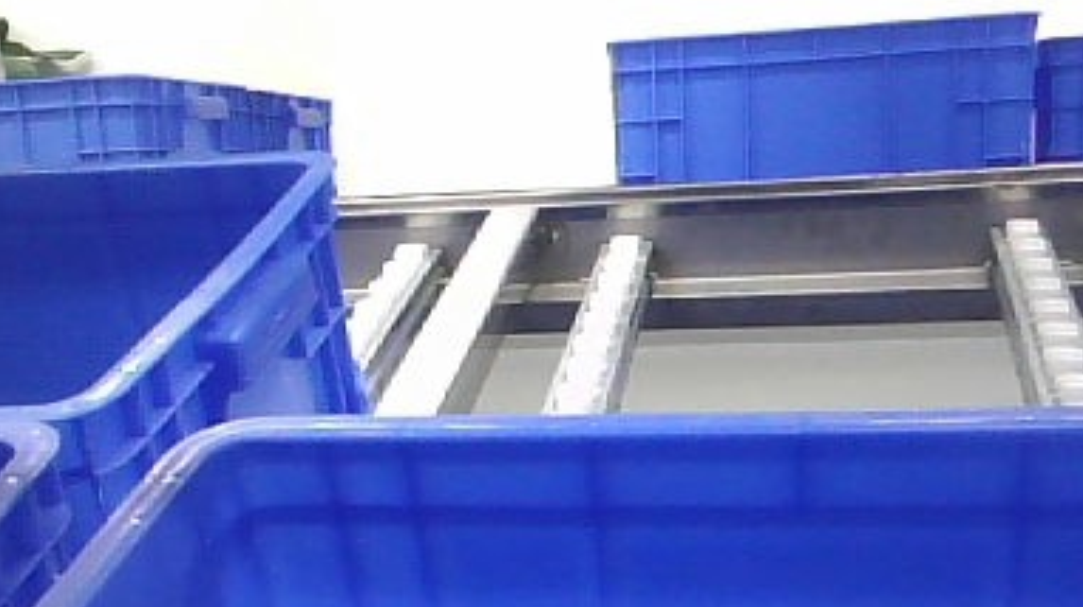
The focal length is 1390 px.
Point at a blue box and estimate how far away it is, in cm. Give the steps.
Location: (911, 95)
Edge pixels: (615, 116), (1033, 87)
Apparent size = sqrt((1033 - 615)^2 + (116 - 87)^2) = 419 px
Real size ≈ 42.4 cm
Distance = focal length * real size / apparent size = 1390 * 42.4 / 419 = 140.7 cm
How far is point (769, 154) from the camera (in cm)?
147.4
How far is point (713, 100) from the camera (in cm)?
147.2
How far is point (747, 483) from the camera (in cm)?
46.3
